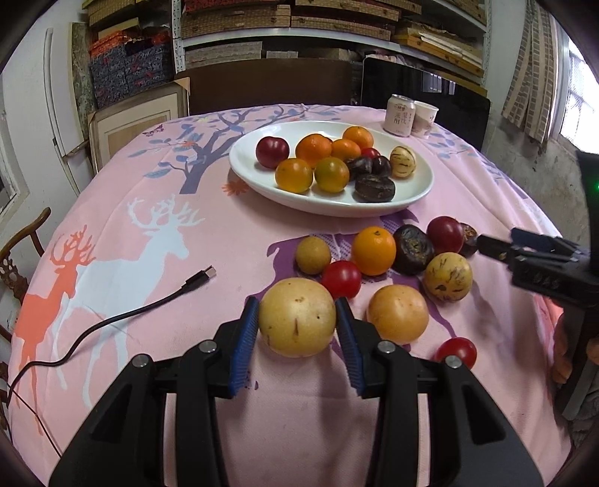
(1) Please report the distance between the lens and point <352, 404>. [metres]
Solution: 0.111 metres.
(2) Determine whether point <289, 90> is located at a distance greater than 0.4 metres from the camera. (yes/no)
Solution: Yes.
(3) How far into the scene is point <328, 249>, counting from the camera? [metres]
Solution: 0.173 metres.
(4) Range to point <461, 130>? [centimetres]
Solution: 103.6 centimetres.
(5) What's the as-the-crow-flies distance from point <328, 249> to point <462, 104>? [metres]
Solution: 1.512 metres.
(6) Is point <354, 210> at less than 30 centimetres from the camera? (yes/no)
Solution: Yes.
